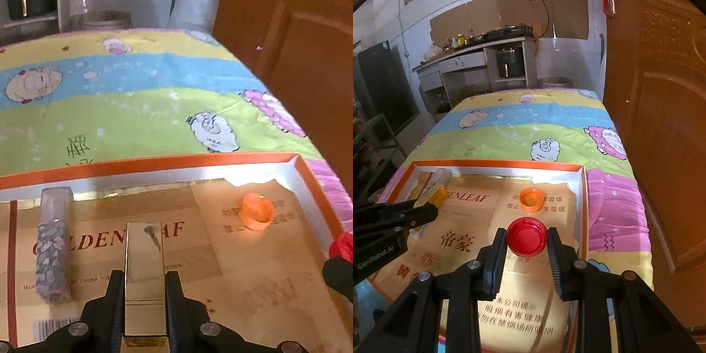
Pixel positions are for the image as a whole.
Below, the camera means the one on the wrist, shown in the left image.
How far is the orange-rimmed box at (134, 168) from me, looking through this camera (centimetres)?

Approximately 19.8 cm

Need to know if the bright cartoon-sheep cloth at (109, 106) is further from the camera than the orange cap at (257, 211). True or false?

True

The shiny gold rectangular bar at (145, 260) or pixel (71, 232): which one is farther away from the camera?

Pixel (71, 232)

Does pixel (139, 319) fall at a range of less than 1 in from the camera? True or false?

False

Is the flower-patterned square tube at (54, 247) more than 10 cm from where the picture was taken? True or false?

True

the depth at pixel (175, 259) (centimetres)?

Approximately 17.9 cm

